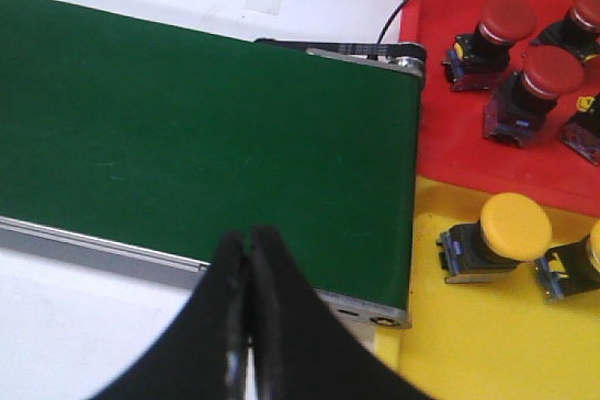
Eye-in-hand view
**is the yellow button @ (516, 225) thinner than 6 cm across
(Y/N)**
Y.

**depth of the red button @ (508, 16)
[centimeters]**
Around 37 cm.

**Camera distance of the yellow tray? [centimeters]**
I'd say 34 cm.

